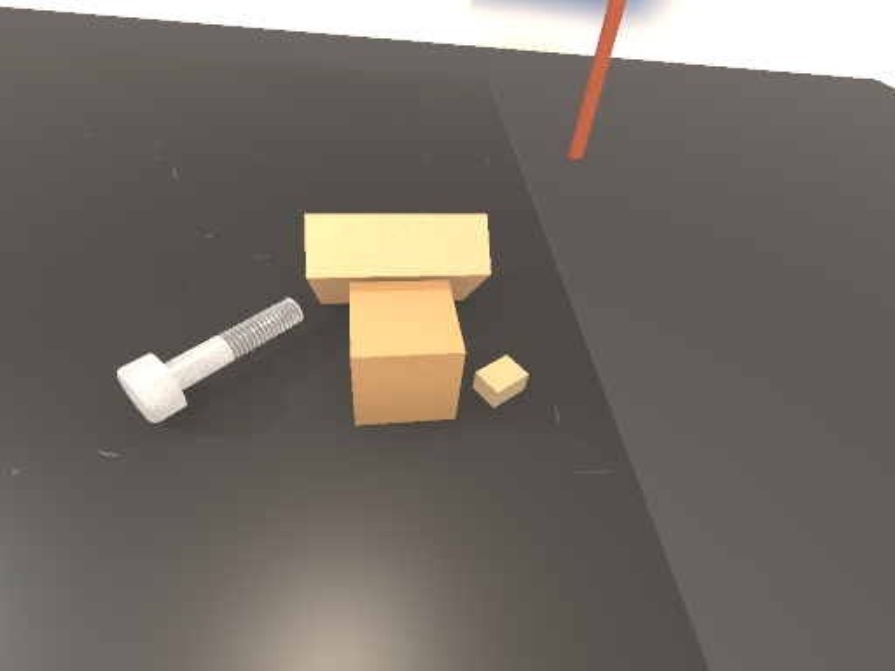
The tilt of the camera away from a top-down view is 47 degrees.
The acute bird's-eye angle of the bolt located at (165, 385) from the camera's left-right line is 50 degrees.
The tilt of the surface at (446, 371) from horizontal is 90 degrees.
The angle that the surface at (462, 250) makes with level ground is 41 degrees.
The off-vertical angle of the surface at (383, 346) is 89 degrees.
